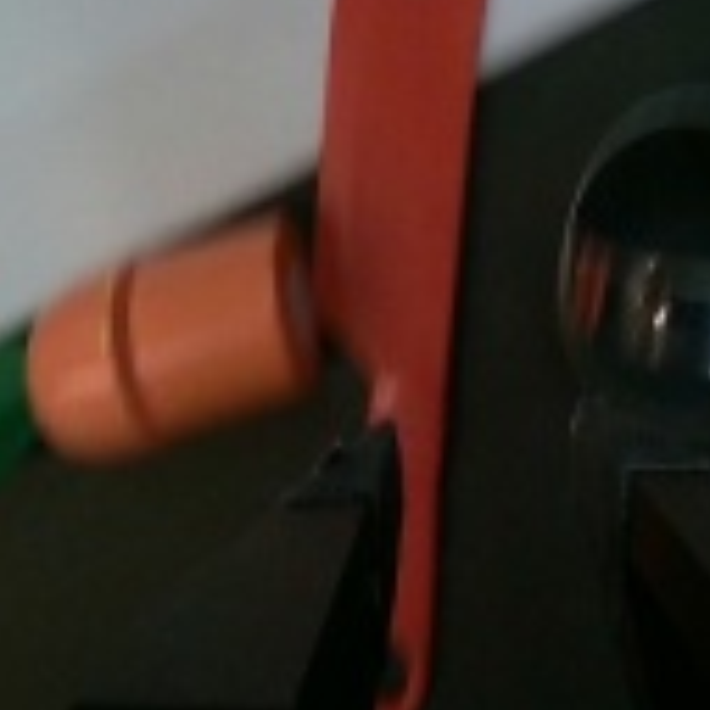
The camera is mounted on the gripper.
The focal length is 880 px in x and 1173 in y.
Judging by eye, the red knife seen at (410, 92) is 0.24 metres from the camera.
The photo places pixel (92, 483) at a depth of 0.25 metres.
In terms of distance to the camera, between pixel (299, 321) and pixel (349, 455) the larger belongs to pixel (299, 321).
Looking through the camera, pixel (310, 343) is about 0.23 metres away.
The real-world distance between the red knife seen at (410, 92) and pixel (349, 455) is approximately 0.13 metres.
Pixel (304, 41) appears at a camera distance of 0.24 metres.
The camera's distance to pixel (148, 125) comes out to 0.24 metres.
